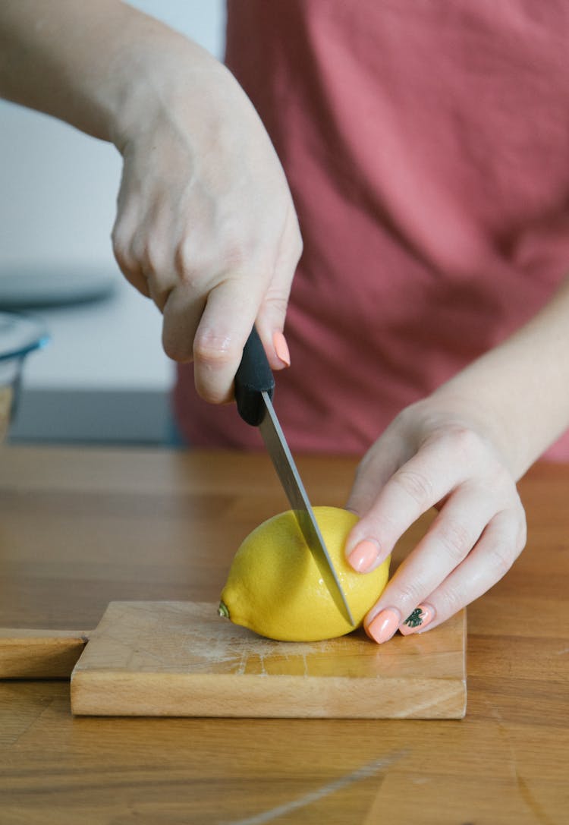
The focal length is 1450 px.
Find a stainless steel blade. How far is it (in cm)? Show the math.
Position in the image: (300, 503)
Endpoints: (262, 392), (353, 625)
Apparent size = sqrt((353 - 262)^2 + (625 - 392)^2) = 250 px
Actual size: about 11.2 cm
Depth = focal length * actual size / apparent size = 1450 * 11.2 / 250 = 65.0 cm
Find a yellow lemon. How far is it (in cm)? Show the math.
Position in the image: (297, 580)
Endpoints: (223, 591), (388, 567)
Apparent size = sqrt((388 - 223)^2 + (591 - 567)^2) = 167 px
Actual size: about 7.5 cm
Depth = focal length * actual size / apparent size = 1450 * 7.5 / 167 = 65.1 cm
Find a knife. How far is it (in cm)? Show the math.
Position in the image: (282, 455)
Endpoints: (245, 344), (351, 624)
Apparent size = sqrt((351 - 245)^2 + (624 - 344)^2) = 299 px
Actual size: about 13.8 cm
Depth = focal length * actual size / apparent size = 1450 * 13.8 / 299 = 66.9 cm
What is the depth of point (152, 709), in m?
0.626
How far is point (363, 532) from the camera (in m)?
0.654
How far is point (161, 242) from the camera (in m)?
0.694
